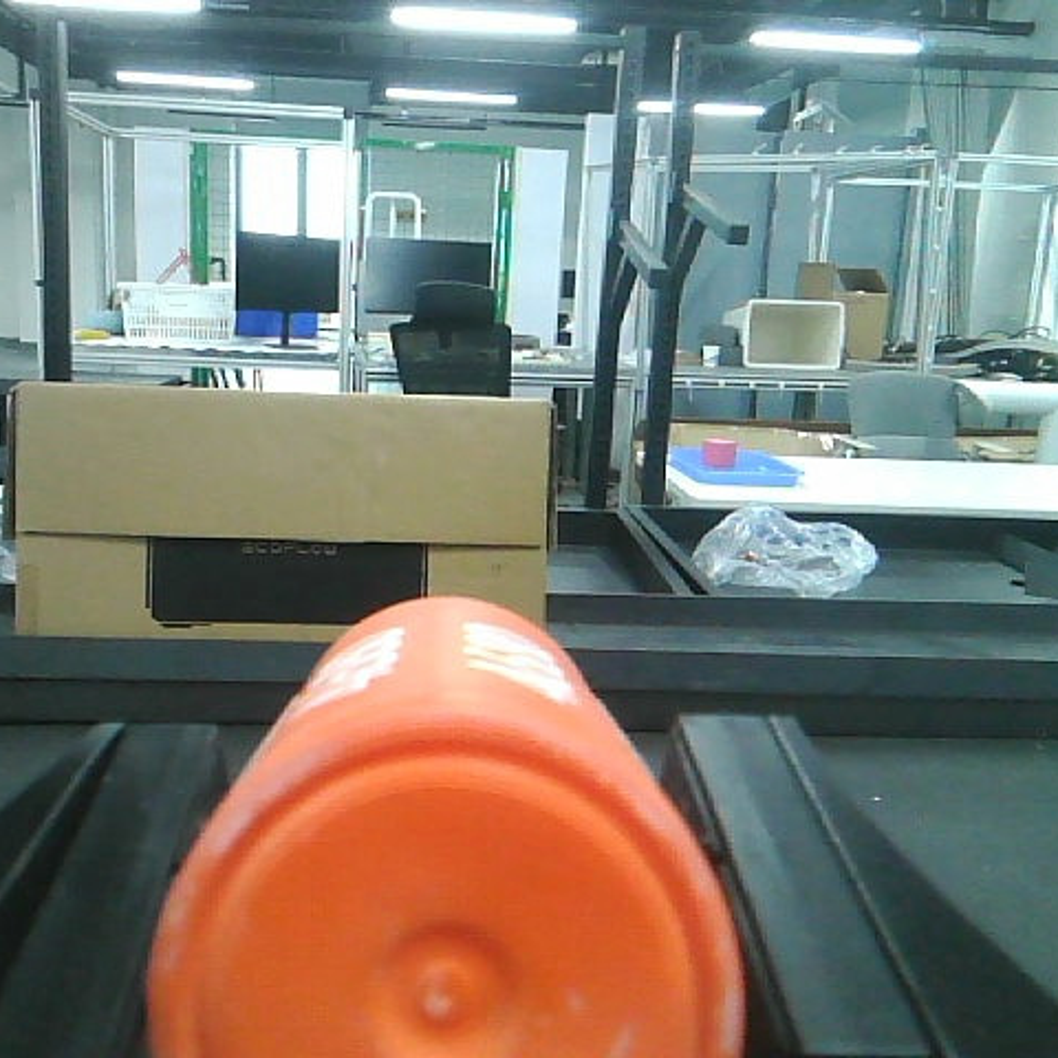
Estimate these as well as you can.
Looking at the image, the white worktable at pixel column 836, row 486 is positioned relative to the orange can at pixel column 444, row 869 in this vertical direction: up.
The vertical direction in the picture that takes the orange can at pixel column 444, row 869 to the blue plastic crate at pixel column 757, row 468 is up.
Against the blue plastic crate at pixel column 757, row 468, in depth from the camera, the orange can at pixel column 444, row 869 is closer.
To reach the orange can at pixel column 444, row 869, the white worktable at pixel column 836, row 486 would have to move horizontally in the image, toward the left.
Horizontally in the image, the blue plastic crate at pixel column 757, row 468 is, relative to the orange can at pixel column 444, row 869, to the right.
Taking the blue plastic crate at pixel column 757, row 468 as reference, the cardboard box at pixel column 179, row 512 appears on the left side in the photo.
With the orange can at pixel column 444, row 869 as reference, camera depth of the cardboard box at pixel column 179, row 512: farther.
